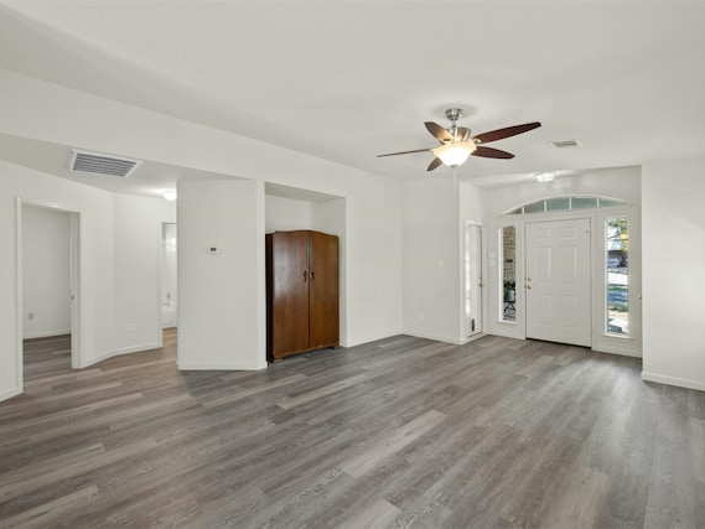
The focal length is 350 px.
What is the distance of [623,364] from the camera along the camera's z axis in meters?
4.82

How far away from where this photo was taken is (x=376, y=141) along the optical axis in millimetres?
3955

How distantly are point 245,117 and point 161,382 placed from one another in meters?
3.02

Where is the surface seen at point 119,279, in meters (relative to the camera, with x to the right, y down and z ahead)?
(-3.45, 0.22, 5.01)

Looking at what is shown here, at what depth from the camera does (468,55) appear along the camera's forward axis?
2283 mm

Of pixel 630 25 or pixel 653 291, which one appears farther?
pixel 653 291

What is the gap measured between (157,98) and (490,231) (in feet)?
18.0

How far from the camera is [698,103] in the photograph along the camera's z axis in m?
2.90

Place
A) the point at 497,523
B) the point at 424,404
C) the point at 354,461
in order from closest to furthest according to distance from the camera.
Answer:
1. the point at 497,523
2. the point at 354,461
3. the point at 424,404

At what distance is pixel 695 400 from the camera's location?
368 cm

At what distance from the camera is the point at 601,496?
215 cm

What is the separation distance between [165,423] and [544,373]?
4.18m

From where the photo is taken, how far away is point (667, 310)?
421 centimetres

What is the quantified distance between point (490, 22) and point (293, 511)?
2.91 meters

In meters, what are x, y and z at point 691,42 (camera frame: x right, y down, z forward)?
(1.97, -1.29, 2.15)

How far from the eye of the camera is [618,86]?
2667 mm

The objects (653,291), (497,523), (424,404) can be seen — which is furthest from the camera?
(653,291)

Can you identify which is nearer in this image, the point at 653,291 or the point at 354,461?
the point at 354,461

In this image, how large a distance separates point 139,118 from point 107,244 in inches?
94.8

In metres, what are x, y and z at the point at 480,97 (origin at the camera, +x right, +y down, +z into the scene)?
(1.01, -1.33, 2.86)

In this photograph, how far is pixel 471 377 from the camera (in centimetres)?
419

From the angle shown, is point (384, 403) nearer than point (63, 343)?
Yes

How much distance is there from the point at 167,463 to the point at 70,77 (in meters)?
2.96
